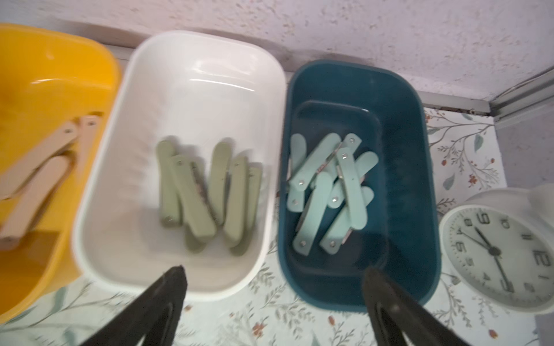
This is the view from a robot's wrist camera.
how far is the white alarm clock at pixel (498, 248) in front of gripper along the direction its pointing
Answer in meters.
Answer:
Around 0.086 m to go.
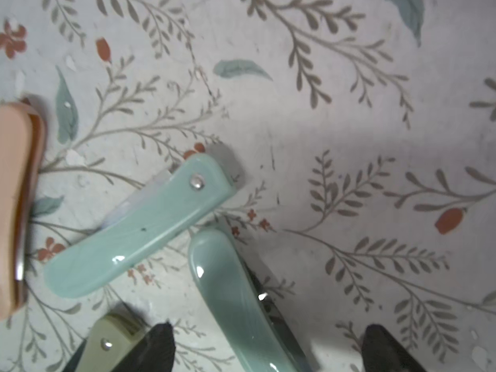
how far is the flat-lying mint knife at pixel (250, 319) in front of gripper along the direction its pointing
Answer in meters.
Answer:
Around 0.013 m to go.
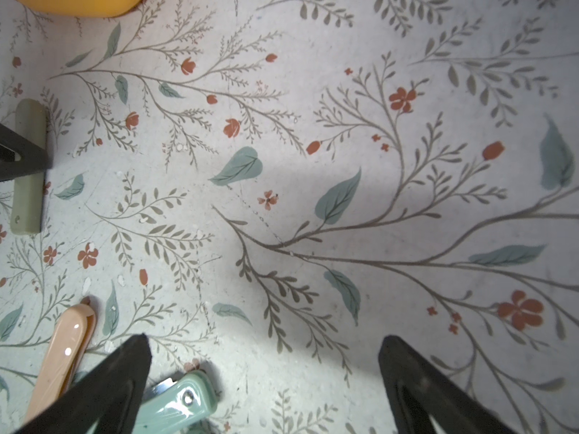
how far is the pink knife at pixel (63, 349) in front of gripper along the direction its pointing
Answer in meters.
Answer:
Around 0.039 m to go.
